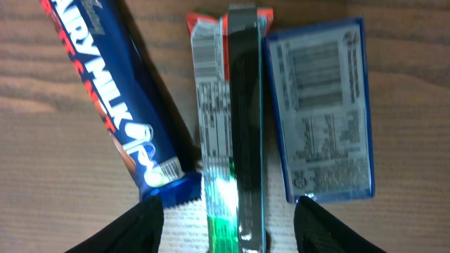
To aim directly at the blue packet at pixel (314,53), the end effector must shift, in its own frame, up.
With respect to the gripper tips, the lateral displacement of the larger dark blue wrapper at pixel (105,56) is 5 centimeters to the left.
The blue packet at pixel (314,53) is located 7 centimeters from the end effector's fingertips.
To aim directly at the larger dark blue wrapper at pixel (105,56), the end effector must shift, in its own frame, up.
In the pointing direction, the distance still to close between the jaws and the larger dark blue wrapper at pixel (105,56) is 3 centimeters.
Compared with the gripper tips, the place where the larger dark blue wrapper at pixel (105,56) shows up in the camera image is higher.
